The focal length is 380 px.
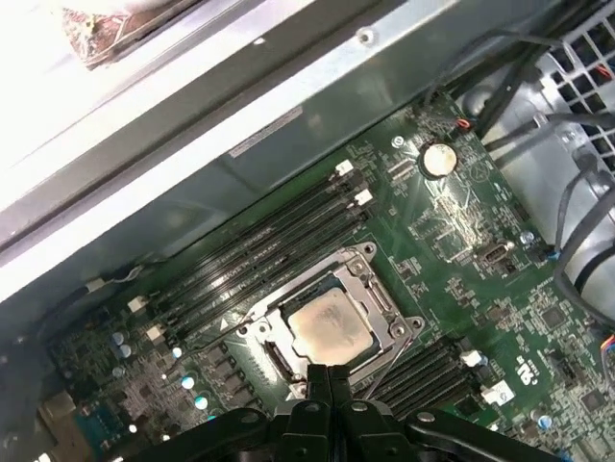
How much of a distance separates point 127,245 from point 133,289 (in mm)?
82

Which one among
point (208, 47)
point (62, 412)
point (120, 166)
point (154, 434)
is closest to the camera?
point (120, 166)

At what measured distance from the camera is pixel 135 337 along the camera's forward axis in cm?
24.2

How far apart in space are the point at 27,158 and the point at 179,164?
24.3cm

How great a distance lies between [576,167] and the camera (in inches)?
9.87

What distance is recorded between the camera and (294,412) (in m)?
0.109

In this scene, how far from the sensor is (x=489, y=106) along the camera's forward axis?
24.6cm

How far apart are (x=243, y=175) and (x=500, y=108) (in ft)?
0.596

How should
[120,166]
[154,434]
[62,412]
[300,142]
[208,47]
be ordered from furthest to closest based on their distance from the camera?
[208,47] > [154,434] > [62,412] > [300,142] > [120,166]

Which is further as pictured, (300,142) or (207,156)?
(300,142)

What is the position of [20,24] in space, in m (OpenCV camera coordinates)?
(-0.201, -0.148, 0.266)

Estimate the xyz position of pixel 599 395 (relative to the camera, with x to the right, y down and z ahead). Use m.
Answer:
(0.185, 0.100, 0.238)

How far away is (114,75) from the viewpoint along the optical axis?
265 millimetres

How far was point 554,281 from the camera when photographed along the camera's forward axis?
0.228 metres

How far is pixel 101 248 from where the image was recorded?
0.496 ft

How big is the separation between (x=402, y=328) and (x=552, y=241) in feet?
0.390

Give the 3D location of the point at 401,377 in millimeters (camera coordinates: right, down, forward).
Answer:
(60, 89, 238)

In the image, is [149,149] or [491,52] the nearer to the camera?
[149,149]

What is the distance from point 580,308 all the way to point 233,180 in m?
0.228

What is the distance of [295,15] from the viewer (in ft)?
0.293

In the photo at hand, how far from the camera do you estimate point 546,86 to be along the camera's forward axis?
248 millimetres

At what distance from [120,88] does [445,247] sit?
0.246m

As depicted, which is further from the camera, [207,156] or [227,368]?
[227,368]
